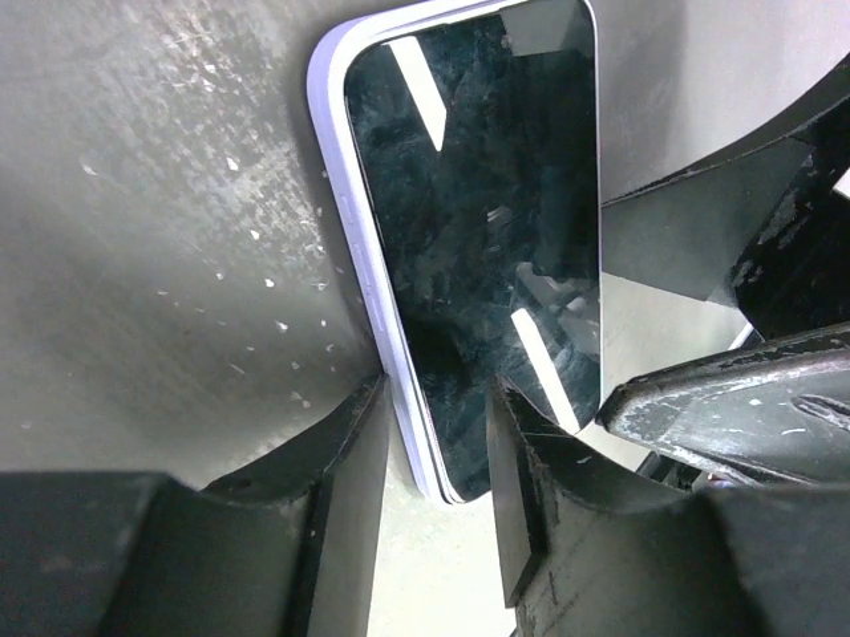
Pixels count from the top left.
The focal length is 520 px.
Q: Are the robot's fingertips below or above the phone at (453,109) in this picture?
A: Below.
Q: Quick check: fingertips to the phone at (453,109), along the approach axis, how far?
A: Around 3.5 centimeters.
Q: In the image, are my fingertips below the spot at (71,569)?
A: No.
